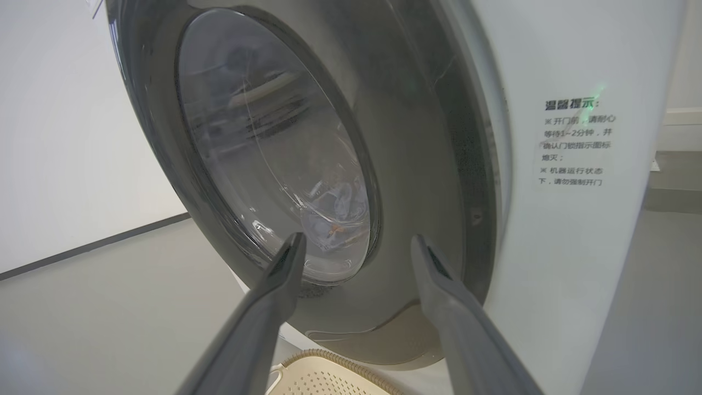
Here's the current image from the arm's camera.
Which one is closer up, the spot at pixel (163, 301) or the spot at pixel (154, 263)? The spot at pixel (163, 301) is closer.
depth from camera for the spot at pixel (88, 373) Close to 65.0 cm.
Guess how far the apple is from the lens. I don't see an apple.
